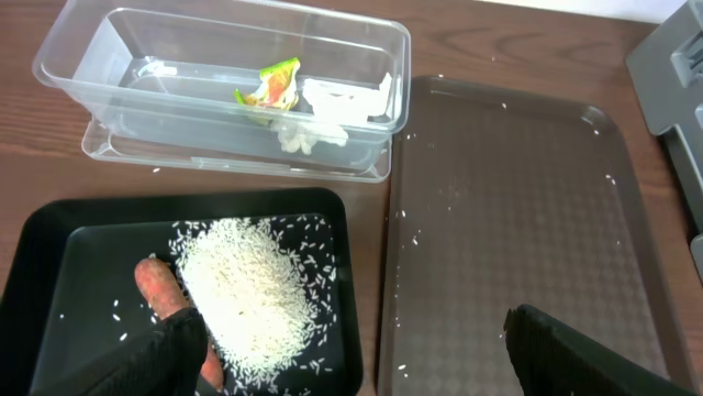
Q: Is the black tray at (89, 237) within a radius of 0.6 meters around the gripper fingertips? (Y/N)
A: Y
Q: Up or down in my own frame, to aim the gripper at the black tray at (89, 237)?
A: down
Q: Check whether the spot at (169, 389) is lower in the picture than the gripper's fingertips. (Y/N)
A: Y
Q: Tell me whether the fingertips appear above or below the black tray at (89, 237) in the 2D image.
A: below
